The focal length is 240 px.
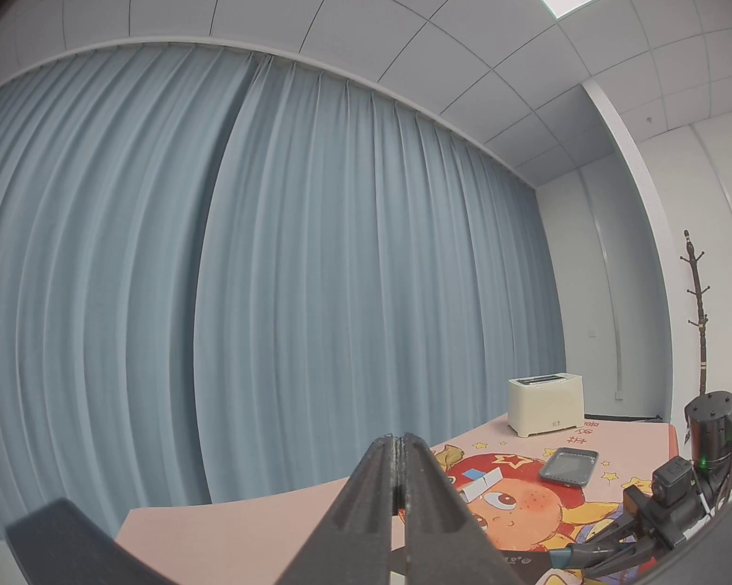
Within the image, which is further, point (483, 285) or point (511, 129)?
point (511, 129)

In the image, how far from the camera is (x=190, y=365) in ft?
2.476

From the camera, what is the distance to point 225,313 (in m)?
0.874

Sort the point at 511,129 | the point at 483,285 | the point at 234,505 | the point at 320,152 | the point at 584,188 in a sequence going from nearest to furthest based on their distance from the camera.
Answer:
the point at 234,505 → the point at 320,152 → the point at 483,285 → the point at 511,129 → the point at 584,188

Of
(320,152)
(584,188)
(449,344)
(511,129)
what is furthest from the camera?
(584,188)

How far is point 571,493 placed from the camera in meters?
0.251

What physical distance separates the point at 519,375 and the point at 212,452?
2.030m

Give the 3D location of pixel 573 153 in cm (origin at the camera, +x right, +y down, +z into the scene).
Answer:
(215.9, -155.7, 185.7)

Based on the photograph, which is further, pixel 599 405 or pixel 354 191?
pixel 599 405

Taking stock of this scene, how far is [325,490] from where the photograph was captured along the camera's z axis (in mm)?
415

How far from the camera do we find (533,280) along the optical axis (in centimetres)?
200.7

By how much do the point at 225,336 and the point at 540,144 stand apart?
2.987m

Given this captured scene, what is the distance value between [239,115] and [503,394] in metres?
2.354

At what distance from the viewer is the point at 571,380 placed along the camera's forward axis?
536 millimetres

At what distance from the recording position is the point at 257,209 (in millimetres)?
986

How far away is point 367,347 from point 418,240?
699mm

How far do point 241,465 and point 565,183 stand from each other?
3756 mm

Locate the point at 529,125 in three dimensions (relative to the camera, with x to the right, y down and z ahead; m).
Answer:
(1.438, -1.568, 1.679)

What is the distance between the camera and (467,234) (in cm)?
162.5

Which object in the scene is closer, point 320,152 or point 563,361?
point 320,152

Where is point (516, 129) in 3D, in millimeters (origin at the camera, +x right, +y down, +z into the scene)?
(1339, -1551, 1756)

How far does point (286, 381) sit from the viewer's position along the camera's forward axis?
3.050ft

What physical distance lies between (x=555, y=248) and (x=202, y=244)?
3.212 m
